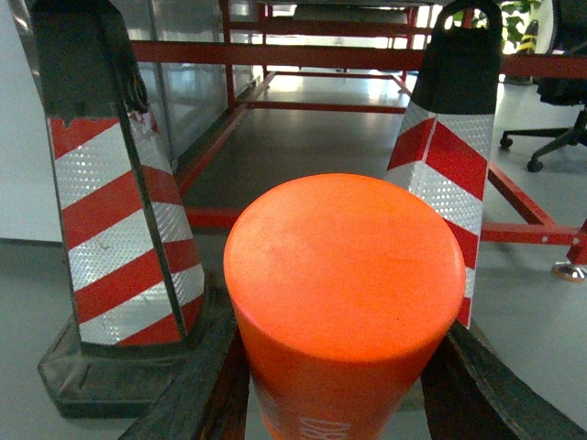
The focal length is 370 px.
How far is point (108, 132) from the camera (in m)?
0.525
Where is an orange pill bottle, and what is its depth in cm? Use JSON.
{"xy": [344, 266], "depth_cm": 6.5}
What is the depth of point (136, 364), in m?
0.685
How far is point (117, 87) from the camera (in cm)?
51.0
